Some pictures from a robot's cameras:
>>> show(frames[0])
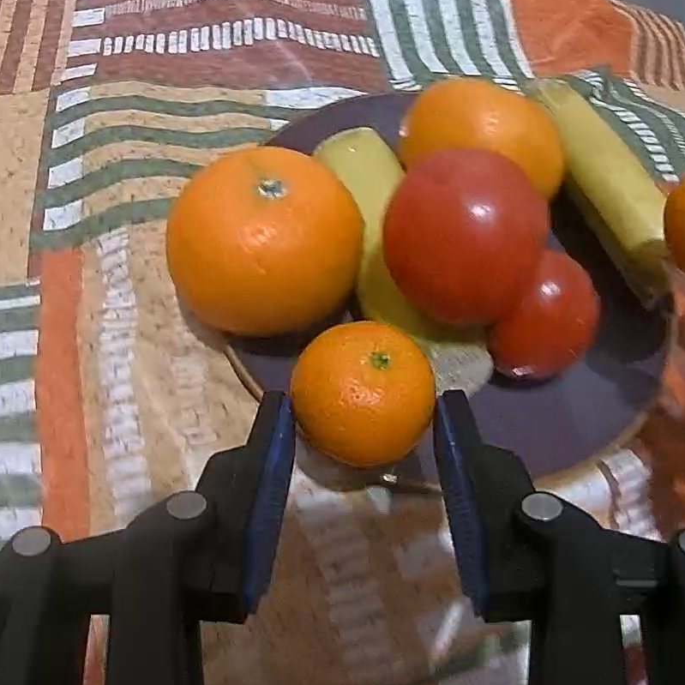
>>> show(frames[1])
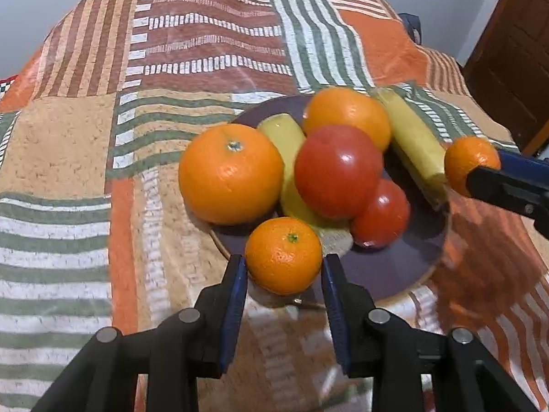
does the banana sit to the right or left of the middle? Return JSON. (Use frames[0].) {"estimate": "right"}
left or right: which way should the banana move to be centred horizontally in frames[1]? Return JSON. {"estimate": "left"}
